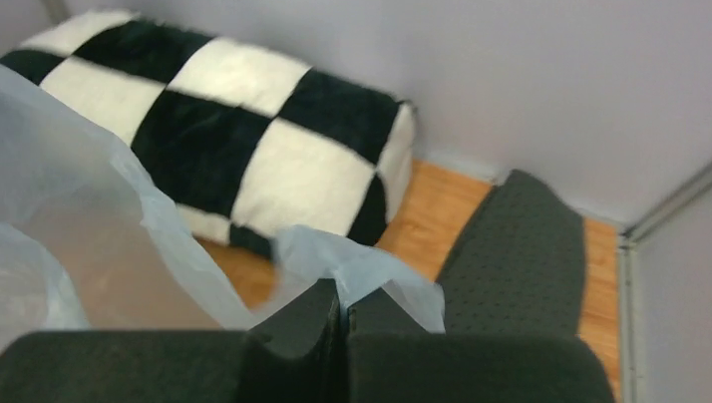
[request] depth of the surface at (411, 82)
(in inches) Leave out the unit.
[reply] 28.4
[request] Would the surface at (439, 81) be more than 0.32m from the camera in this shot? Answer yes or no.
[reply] yes
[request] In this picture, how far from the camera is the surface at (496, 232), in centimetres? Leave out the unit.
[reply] 68.8
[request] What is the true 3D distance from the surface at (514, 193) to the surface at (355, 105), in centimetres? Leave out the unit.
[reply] 31.7
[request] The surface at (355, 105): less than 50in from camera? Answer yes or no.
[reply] yes
